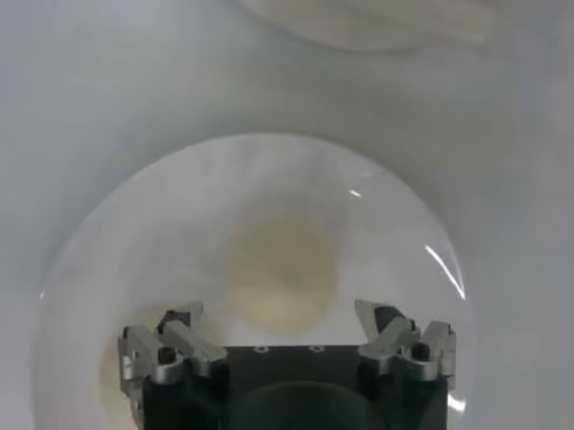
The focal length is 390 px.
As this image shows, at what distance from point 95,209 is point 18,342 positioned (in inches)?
4.27

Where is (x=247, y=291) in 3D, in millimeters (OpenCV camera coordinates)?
(-29, 55, 276)

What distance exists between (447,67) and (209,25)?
7.30 inches

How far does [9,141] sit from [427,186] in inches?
11.92

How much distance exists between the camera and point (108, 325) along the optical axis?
255 mm

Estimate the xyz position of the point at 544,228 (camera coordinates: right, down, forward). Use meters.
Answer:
(0.217, 0.012, 0.337)

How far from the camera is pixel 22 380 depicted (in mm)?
249

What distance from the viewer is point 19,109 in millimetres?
245

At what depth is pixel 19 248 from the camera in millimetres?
246

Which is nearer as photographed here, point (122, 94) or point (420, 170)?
point (122, 94)

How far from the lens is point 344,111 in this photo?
0.963 feet

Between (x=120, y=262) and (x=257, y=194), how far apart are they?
0.104m

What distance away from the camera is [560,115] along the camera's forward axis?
1.105 feet

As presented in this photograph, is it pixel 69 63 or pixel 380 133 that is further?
pixel 380 133

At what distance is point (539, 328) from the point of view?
0.340m

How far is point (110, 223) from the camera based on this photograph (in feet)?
0.807

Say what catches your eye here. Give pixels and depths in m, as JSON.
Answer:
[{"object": "bun", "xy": [281, 274], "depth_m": 0.281}]

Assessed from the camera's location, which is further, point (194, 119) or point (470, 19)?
point (470, 19)
